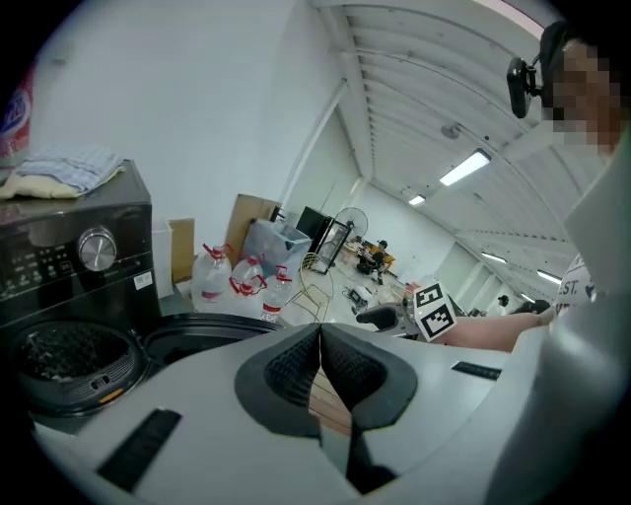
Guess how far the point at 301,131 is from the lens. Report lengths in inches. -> Approximately 50.3 in.
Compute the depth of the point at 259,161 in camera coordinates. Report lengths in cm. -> Approximately 110.2 cm.
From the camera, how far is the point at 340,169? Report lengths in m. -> Approximately 2.952 m.
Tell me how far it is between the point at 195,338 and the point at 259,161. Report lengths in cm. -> Approximately 131.5 cm.
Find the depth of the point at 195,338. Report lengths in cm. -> Approximately 19.6 cm.
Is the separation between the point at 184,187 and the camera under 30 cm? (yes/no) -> No.
